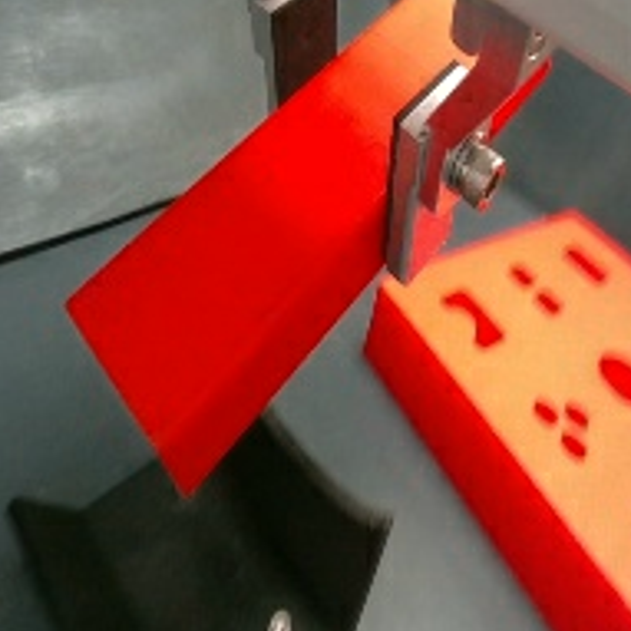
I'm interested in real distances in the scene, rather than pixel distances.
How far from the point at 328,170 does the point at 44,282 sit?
11.85 inches

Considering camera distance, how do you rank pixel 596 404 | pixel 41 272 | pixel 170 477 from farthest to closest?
pixel 41 272
pixel 596 404
pixel 170 477

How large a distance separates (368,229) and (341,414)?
8.79 inches

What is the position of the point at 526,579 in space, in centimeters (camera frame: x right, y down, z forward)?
(11.5, 10.7, 27.9)

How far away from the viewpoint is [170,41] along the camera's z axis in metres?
0.447

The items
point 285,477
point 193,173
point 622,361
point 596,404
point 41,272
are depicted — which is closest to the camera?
point 285,477

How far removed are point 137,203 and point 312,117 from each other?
12.54 inches

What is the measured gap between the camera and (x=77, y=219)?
15.14 inches

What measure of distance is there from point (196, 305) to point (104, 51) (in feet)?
1.214

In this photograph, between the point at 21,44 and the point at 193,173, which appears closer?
the point at 21,44

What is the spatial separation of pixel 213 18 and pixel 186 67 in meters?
0.053

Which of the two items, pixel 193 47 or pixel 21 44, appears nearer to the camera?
pixel 21 44

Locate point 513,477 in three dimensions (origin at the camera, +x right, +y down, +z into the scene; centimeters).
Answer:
(10.6, 6.5, 27.4)

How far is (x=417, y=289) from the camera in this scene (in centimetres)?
34.3

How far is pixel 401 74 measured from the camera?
134 millimetres

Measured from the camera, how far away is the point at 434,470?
321mm

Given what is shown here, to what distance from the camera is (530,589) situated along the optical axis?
278mm

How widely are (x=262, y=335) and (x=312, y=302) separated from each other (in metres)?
0.014

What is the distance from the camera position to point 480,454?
29.1cm

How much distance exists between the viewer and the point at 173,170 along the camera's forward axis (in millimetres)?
434

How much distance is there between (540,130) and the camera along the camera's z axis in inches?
21.34

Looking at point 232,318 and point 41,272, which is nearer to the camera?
point 232,318

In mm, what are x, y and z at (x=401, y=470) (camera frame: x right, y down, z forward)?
(53, 71, 317)
